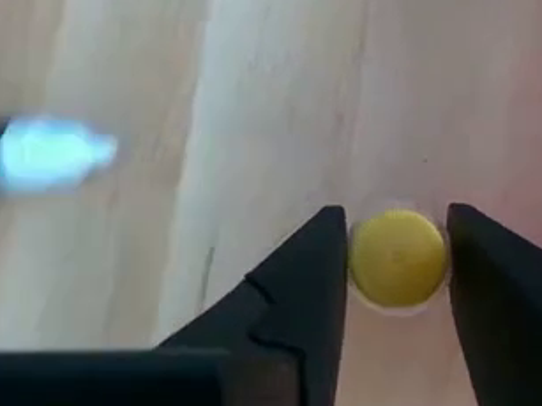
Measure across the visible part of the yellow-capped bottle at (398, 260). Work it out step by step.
True span ≈ 1.6 cm
Edge pixels: (398, 209), (398, 313)
Apparent span = 313 − 209 = 104 px
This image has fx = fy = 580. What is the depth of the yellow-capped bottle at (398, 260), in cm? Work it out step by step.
Depth = focal length × true span ÷ apparent span = 580 × 1.6 ÷ 104 = 8.9 cm
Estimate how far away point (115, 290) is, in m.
0.152
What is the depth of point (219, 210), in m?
0.156
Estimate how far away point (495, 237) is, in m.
0.090
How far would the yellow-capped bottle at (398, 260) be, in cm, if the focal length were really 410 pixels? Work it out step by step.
Depth = focal length × true span ÷ apparent span = 410 × 1.6 ÷ 104 = 6.3 cm
